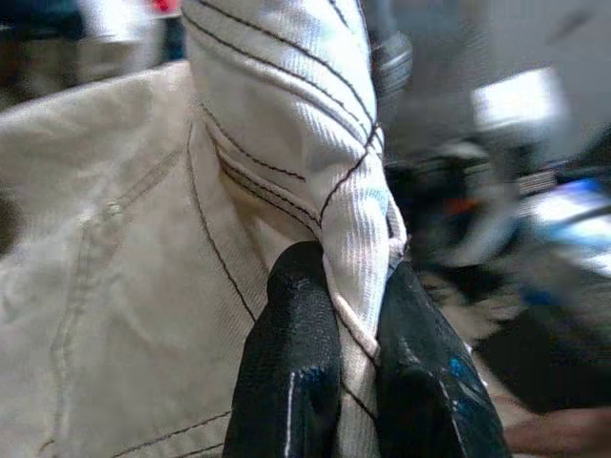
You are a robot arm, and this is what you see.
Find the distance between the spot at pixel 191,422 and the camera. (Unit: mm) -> 96
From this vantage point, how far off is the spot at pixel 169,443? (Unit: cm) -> 10.1
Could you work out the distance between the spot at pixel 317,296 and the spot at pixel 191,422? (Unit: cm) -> 5.6
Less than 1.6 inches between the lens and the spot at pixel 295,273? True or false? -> False
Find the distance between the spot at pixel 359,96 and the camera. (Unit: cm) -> 6.8
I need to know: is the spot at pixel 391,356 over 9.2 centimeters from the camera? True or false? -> False
